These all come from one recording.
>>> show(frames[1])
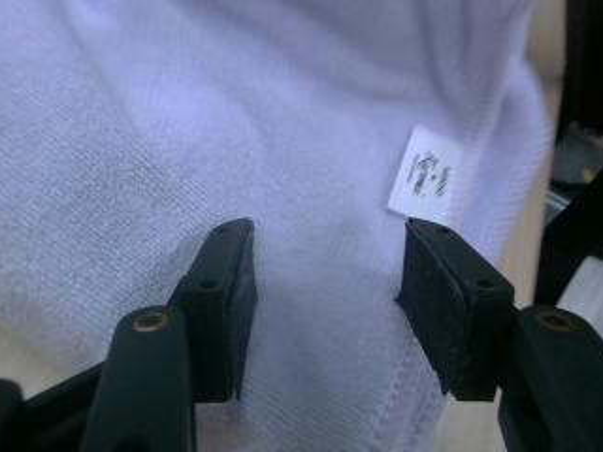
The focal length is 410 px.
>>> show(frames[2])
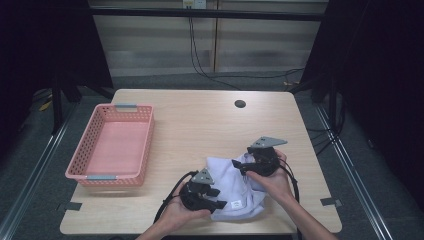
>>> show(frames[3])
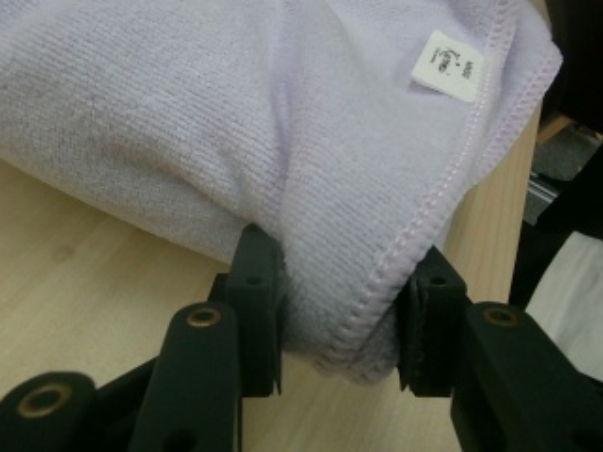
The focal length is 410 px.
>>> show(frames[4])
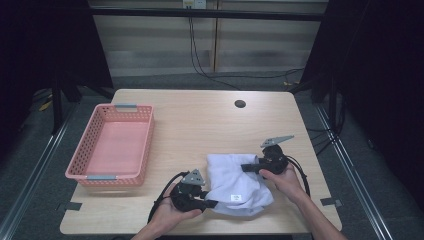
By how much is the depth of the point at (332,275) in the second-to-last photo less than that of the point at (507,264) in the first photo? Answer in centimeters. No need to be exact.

9 cm

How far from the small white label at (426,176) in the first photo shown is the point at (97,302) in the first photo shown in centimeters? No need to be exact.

13 cm

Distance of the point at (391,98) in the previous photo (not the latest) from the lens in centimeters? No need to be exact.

11 cm

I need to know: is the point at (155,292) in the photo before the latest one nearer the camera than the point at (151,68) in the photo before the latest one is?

no

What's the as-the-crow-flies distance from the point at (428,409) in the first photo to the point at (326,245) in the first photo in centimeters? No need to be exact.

6 cm

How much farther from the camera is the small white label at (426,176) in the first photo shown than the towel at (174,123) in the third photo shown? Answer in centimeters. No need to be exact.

8 cm

